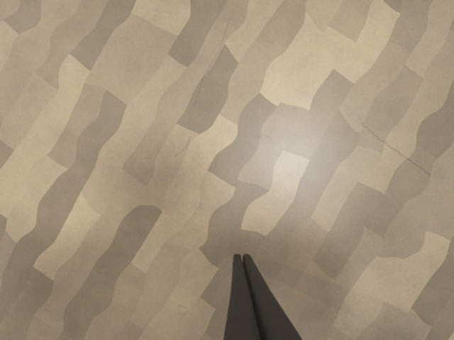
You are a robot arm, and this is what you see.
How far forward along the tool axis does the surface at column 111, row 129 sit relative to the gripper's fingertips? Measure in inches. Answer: It's 0.4 inches.
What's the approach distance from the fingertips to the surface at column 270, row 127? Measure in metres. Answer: Still 0.007 metres.
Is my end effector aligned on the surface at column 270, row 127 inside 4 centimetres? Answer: No.
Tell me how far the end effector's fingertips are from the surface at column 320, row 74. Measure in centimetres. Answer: About 10.8 centimetres straight-line.
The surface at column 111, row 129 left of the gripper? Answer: Yes.
